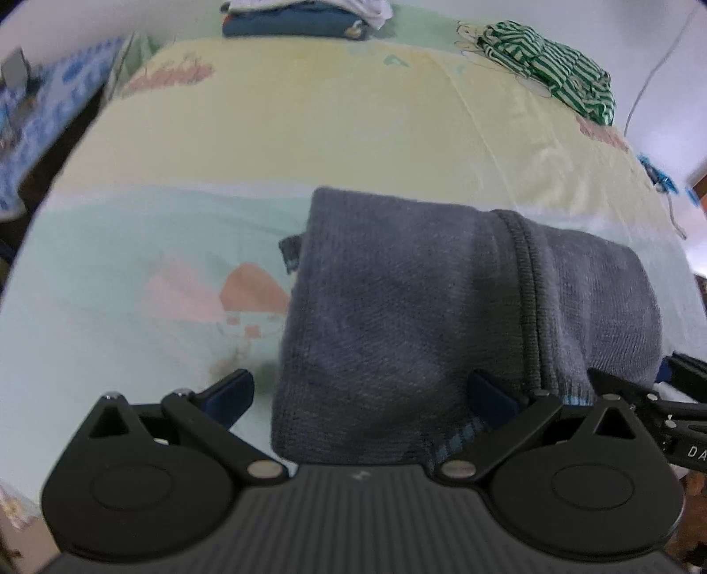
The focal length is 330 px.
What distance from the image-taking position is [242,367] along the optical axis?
17.0 centimetres

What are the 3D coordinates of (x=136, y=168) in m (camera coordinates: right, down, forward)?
(-0.194, -0.108, 0.217)

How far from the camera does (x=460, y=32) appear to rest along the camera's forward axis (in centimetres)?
44.6

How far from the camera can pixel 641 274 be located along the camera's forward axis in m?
0.173

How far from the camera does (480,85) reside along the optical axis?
1.148 feet

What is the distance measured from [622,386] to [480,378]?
0.108m

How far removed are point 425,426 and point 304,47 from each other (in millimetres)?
441

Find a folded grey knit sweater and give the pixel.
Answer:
(442, 309)

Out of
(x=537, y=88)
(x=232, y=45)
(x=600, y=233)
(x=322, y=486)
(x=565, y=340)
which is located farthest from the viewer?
(x=537, y=88)

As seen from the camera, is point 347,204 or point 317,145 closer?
point 347,204

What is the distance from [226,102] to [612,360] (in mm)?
383

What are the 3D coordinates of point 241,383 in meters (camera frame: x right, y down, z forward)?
(-0.049, 0.035, 0.122)

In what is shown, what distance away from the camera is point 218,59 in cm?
30.3

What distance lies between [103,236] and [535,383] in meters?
0.295

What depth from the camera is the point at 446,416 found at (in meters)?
0.127

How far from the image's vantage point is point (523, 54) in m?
0.391

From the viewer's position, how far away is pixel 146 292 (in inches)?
6.97

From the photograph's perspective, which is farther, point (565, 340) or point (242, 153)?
point (242, 153)
